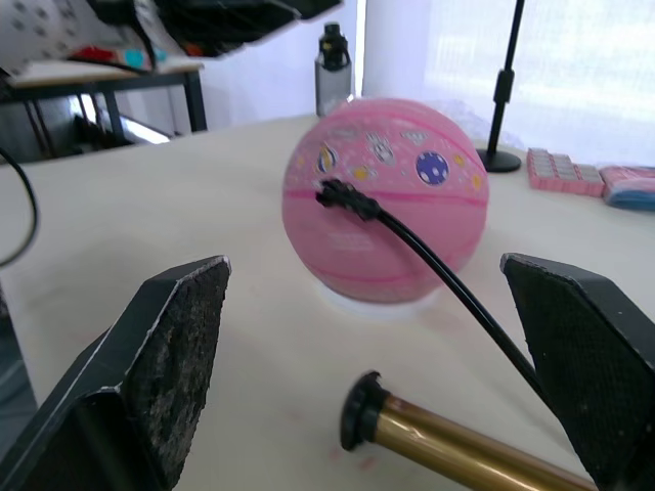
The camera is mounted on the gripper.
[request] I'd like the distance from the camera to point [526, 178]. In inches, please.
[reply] 24.9 in.
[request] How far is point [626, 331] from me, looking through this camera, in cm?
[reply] 6.3 cm.
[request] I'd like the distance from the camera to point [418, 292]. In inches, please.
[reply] 12.3 in.
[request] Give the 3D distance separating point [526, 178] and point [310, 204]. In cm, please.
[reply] 47.8 cm.
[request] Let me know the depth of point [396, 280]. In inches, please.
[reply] 11.8 in.
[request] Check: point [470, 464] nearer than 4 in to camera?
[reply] No.
